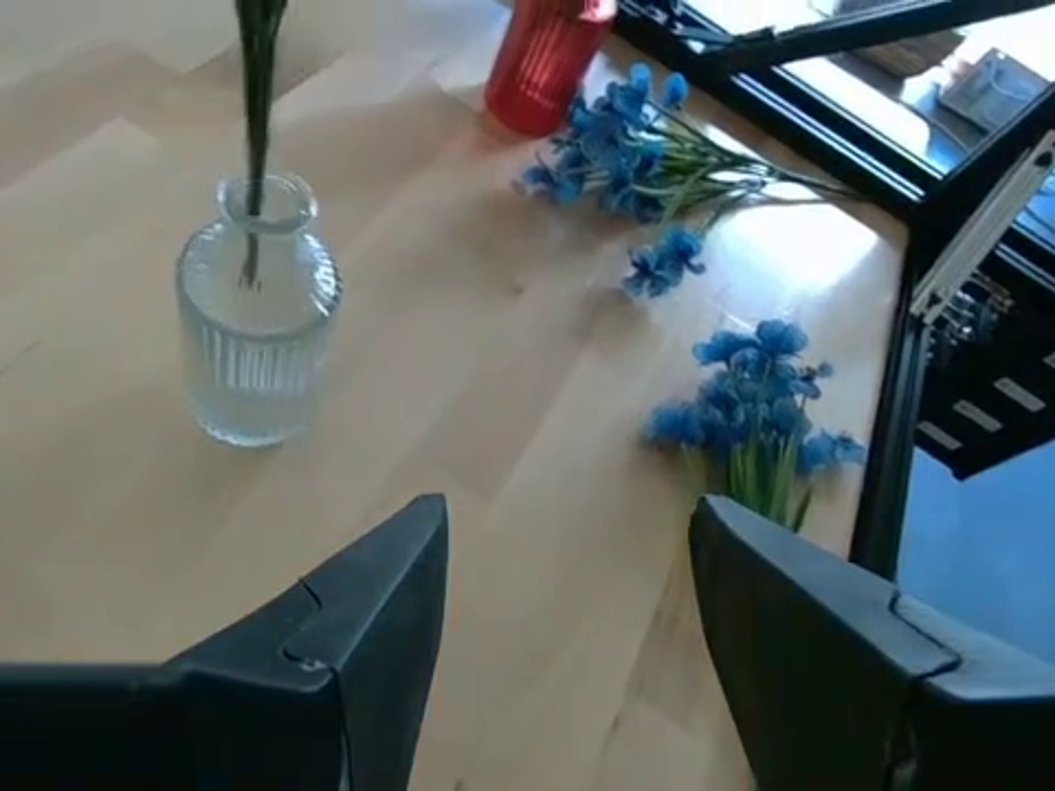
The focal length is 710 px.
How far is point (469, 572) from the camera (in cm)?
32.8
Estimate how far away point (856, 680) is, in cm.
6.1
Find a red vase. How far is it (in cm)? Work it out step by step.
Location: (541, 64)
Edges: (501, 46), (584, 74)
Apparent size = sqrt((584 - 501)^2 + (74 - 46)^2) = 88 px
True size: about 5.7 cm
Distance = focal length * true size / apparent size = 710 * 5.7 / 88 = 46.0 cm
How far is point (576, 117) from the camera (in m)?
0.47
